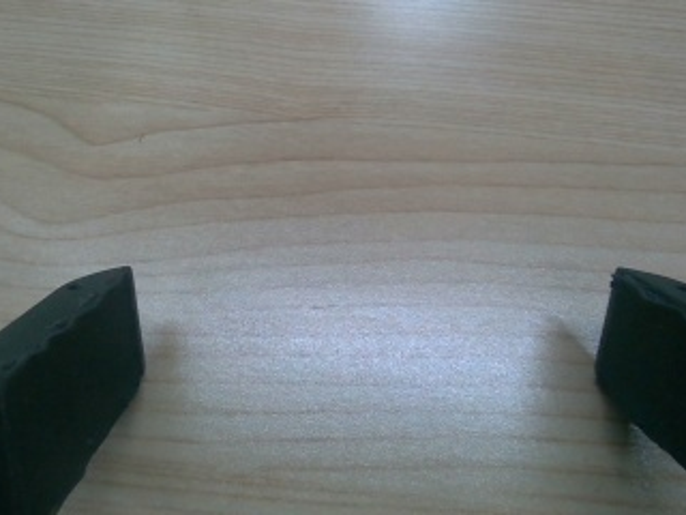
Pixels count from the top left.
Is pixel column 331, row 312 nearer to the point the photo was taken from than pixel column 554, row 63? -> Yes.
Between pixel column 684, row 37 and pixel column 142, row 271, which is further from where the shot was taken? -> Pixel column 684, row 37.
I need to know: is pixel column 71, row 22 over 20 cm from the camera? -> No.
